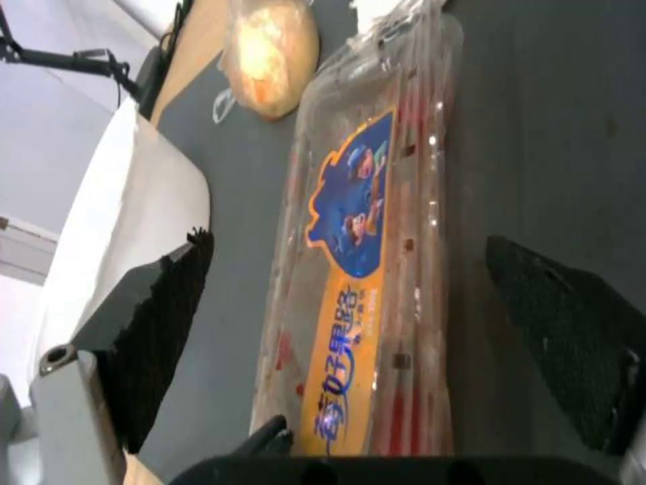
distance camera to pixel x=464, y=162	15.5 centimeters
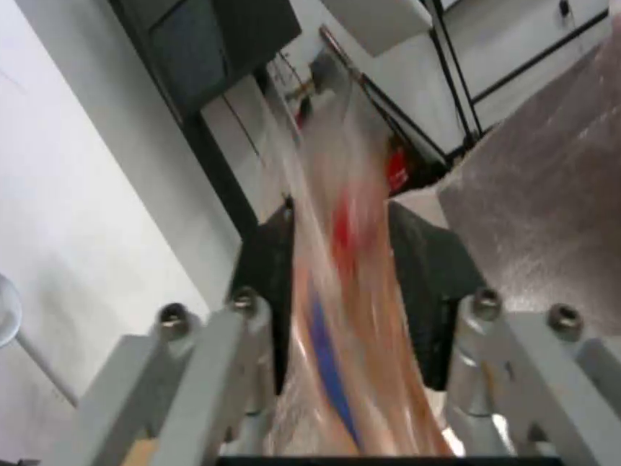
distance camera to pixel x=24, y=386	92.1 centimeters
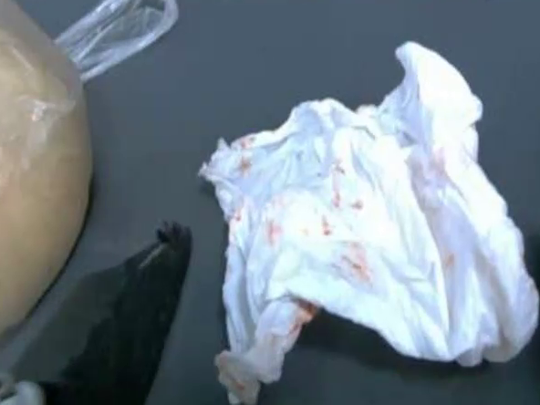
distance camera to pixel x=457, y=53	14.6 centimeters
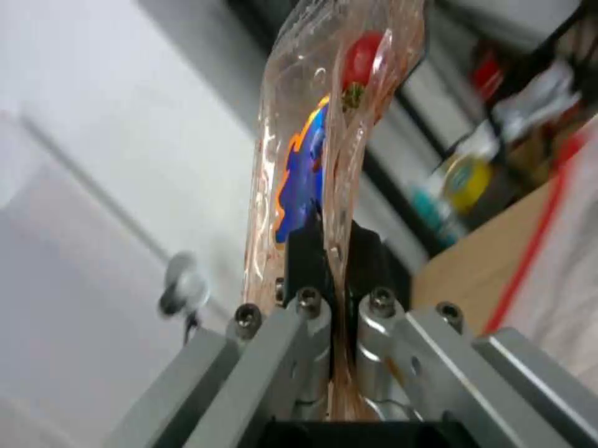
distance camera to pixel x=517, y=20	205.7 centimeters
